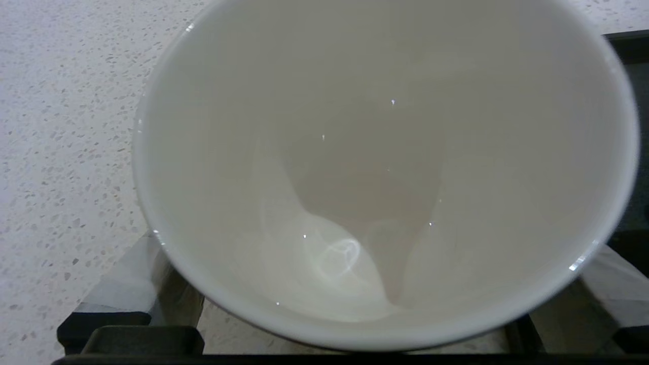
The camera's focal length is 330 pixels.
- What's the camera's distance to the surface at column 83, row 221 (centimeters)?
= 17.7
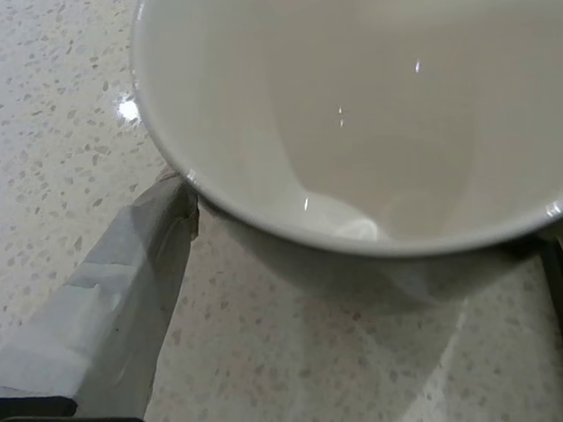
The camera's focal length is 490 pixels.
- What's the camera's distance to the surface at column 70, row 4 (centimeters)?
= 24.8
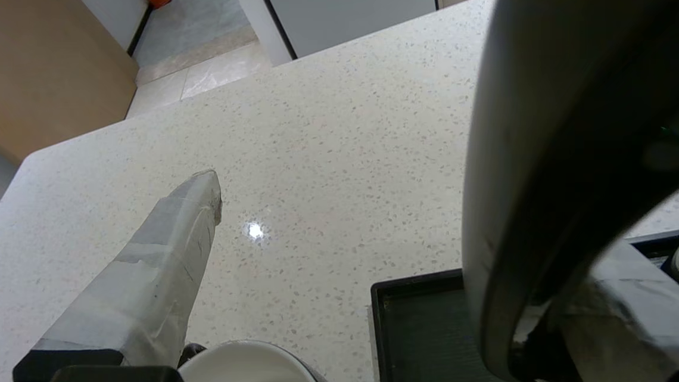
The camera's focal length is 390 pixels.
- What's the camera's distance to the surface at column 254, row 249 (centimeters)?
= 33.0
